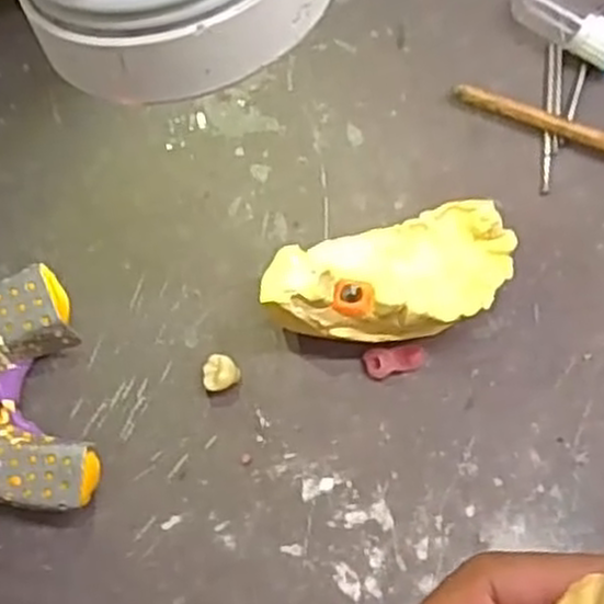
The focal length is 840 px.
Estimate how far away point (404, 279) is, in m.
0.223
